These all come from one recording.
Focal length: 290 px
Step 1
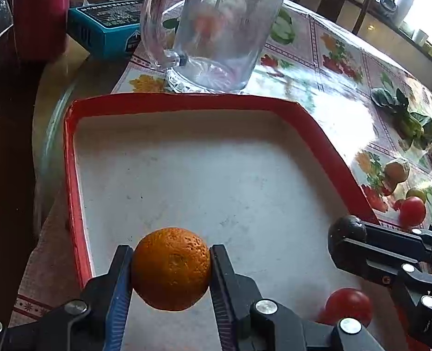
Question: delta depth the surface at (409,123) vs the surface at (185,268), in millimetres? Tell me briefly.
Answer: by 289 mm

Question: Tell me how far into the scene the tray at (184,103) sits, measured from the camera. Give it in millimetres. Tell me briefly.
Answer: That's 212 mm.

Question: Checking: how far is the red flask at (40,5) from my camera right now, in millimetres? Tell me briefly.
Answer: I'd say 222 mm.

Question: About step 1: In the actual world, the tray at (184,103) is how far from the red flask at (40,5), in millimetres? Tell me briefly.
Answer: approx 204 mm

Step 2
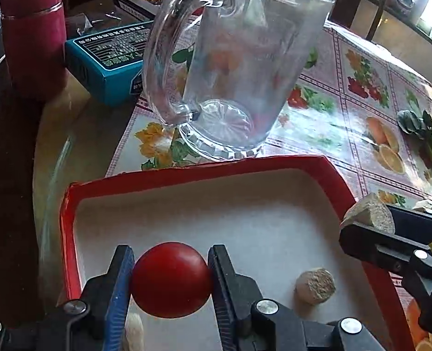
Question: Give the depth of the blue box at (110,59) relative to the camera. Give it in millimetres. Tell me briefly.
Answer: Roughly 226 mm.

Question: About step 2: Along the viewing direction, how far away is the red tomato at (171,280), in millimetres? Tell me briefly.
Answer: Close to 100 mm.

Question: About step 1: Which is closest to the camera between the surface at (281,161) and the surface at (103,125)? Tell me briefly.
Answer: The surface at (103,125) is closest.

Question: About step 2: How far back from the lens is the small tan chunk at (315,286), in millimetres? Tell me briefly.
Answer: Looks like 167 mm.

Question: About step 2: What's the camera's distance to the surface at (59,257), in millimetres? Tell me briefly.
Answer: Its depth is about 153 mm.

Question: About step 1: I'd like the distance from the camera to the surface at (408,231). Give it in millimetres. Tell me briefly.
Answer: It's 255 mm away.

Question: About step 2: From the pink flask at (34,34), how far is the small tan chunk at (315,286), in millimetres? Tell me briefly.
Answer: That's roughly 312 mm.

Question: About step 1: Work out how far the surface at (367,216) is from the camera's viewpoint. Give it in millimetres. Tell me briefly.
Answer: Its depth is about 204 mm.

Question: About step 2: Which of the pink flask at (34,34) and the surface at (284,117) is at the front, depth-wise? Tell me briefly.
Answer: I'd say the pink flask at (34,34).

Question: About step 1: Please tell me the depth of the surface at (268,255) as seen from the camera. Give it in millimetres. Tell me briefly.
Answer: It's roughly 179 mm from the lens.

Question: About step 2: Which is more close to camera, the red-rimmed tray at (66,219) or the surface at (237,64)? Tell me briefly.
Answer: The red-rimmed tray at (66,219) sits closer.

